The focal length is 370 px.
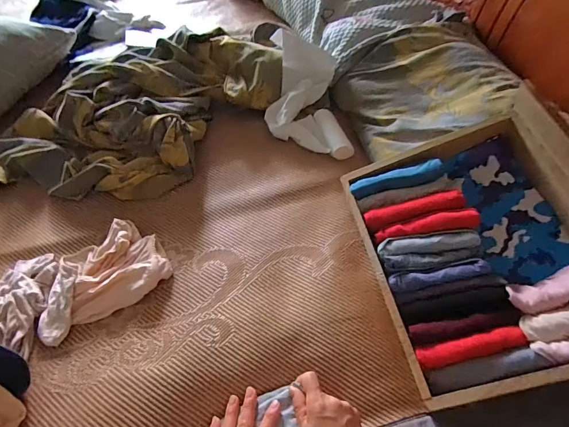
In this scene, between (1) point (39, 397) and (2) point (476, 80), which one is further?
(2) point (476, 80)

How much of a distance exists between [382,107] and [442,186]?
0.28 meters

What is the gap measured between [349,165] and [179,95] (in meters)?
0.41

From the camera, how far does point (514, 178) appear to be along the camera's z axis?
62.0 cm

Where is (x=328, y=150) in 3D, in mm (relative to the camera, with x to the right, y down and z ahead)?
(92, -134, 791)

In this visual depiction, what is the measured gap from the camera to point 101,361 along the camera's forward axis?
533 millimetres

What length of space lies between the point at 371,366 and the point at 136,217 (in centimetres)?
49.1

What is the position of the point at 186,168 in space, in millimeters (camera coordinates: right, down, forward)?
(-202, -92, 751)

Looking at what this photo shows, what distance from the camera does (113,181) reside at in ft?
2.32

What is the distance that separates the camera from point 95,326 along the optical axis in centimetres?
57.0

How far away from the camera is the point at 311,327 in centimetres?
56.9

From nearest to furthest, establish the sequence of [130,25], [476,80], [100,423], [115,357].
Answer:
[100,423] < [115,357] < [476,80] < [130,25]

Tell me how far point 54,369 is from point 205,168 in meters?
0.44

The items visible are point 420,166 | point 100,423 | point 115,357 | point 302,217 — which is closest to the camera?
point 100,423

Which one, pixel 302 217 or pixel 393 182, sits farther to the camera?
pixel 302 217

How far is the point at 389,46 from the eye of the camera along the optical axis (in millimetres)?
891

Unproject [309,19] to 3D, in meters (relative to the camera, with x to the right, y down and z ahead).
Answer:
(0.070, -0.549, 1.050)

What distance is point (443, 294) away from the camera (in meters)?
0.53

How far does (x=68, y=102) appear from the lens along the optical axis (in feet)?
2.52

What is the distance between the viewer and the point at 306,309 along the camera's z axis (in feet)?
1.93

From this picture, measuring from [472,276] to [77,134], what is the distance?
2.610 ft

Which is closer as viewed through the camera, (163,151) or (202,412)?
(202,412)

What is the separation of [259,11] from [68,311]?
3.587 feet
